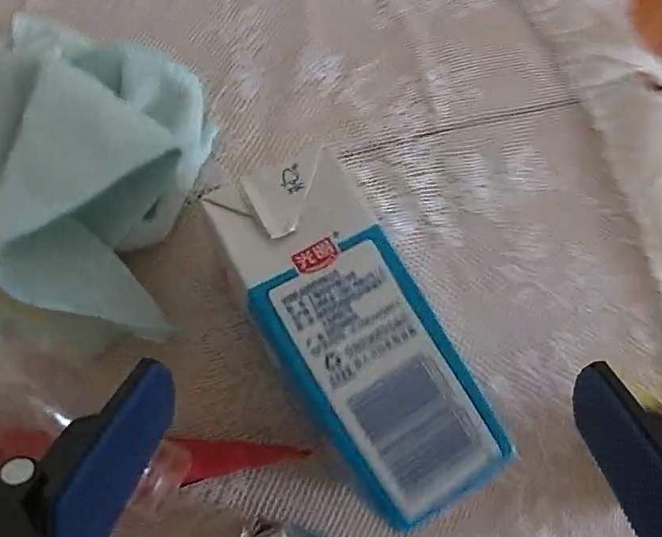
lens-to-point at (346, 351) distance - 12.1 centimeters
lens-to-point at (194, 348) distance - 17.8 centimeters
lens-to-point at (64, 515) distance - 6.3 centimeters
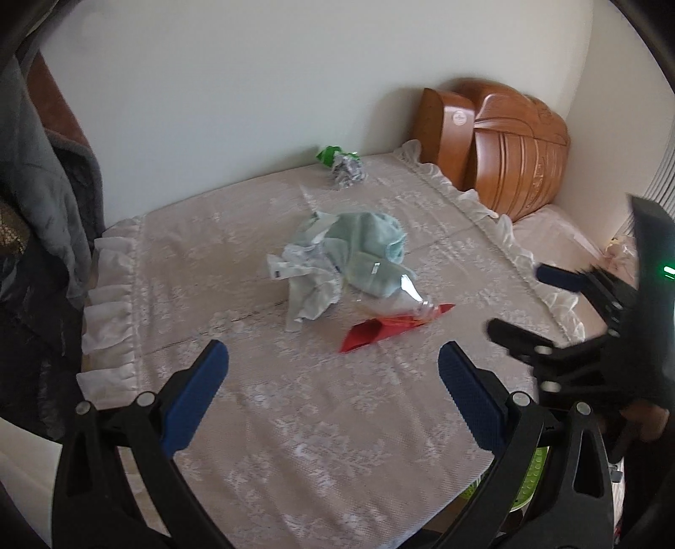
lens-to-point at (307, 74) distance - 37.2 centimeters
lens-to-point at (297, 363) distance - 25.9 centimeters
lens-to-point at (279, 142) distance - 45.5 centimeters
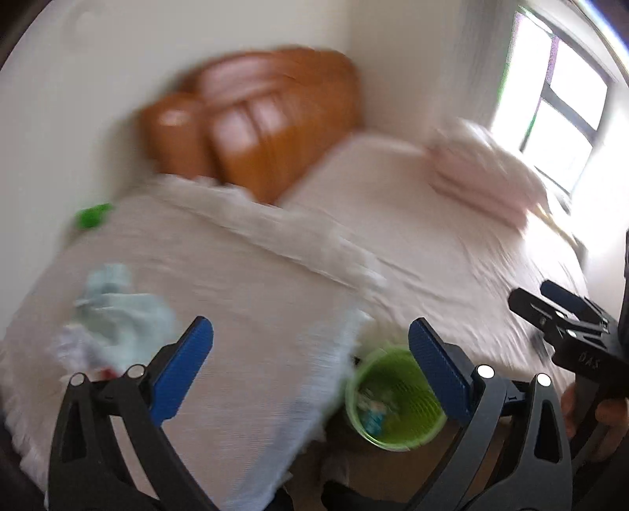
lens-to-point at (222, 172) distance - 61.2 centimeters
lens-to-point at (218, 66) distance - 47.8 centimeters
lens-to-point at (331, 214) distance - 89.9 centimeters
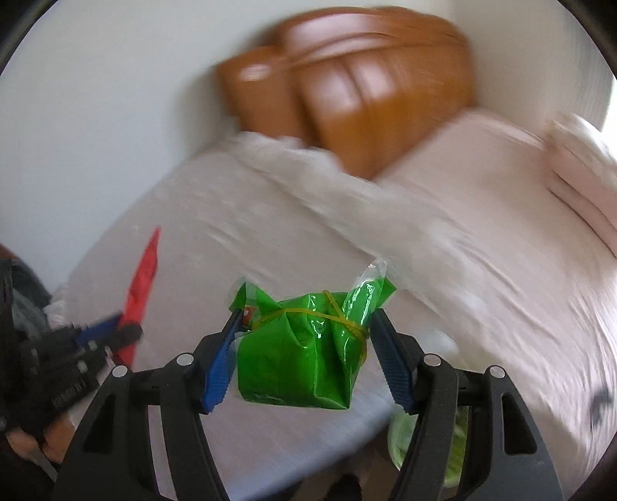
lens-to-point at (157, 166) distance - 45.9 centimeters
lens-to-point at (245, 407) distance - 19.4 centimeters
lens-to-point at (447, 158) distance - 76.9 centimeters
